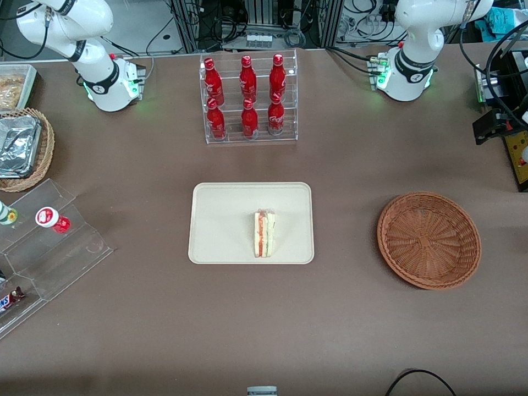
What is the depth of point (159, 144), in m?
1.247
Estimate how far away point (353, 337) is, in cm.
98.6
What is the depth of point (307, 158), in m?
1.199
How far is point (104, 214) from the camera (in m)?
1.154
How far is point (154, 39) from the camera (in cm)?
234.9
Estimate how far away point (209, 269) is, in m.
1.071
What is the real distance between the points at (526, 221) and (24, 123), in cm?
162.5
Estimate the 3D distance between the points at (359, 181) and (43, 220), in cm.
92.6
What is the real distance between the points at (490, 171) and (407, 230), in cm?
35.1
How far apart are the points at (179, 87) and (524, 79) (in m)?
1.134
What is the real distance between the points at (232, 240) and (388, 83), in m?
0.758
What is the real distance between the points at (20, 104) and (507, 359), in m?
1.689
